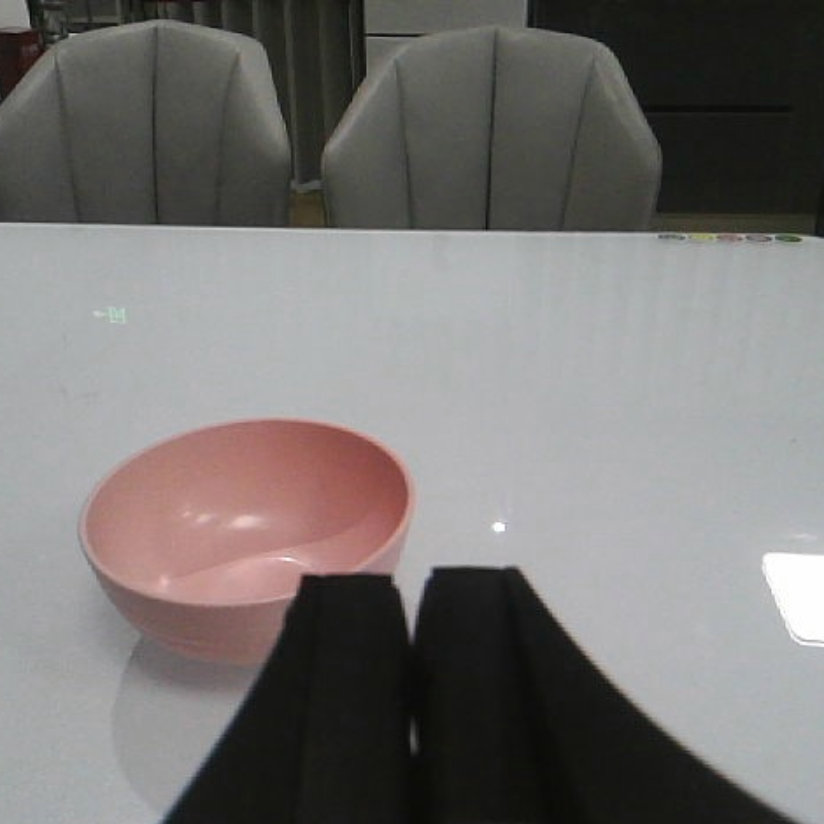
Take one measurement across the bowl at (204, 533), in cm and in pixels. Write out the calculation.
Real size ≈ 13.4 cm
Opposite edges: (119, 610), (373, 440)
Size in the image = sqrt((373 - 119)^2 + (610 - 440)^2) = 306 px
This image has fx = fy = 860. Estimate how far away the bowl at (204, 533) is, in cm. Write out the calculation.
Distance from the camera = focal length * real size / size in the image = 860 * 13.4 / 306 = 37.7 cm
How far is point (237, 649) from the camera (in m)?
0.317
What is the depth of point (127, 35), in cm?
136.6
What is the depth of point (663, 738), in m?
0.078
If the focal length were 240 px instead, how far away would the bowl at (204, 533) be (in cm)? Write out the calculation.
Distance from the camera = focal length * real size / size in the image = 240 * 13.4 / 306 = 10.5 cm
